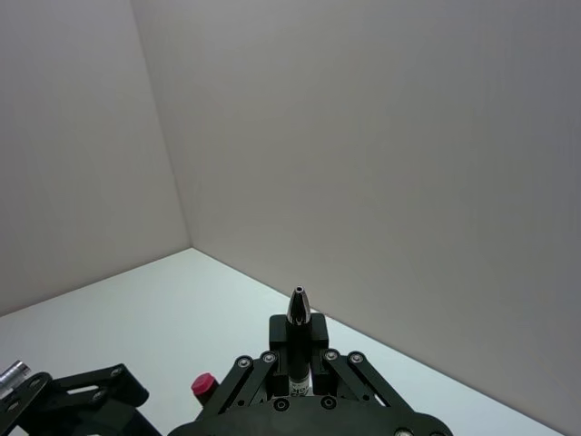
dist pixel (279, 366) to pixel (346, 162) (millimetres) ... 317
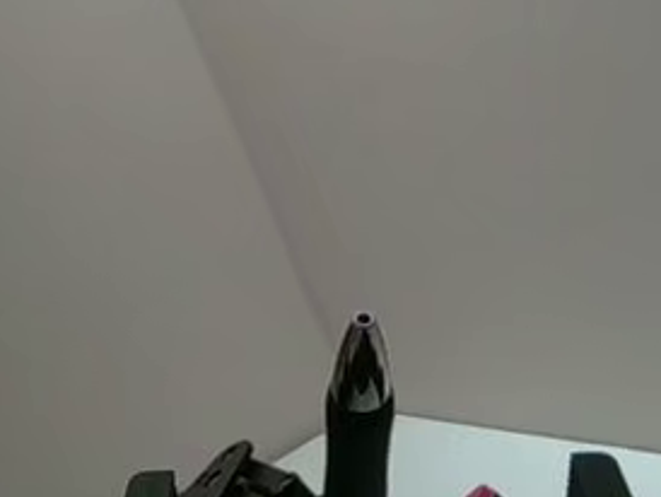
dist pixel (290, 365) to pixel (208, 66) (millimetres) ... 331
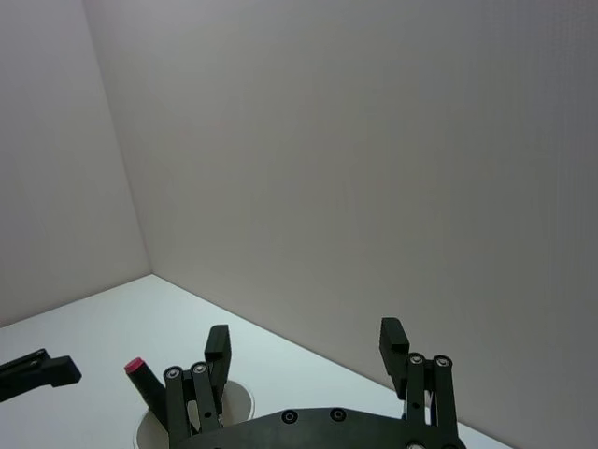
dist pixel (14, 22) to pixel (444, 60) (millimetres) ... 848
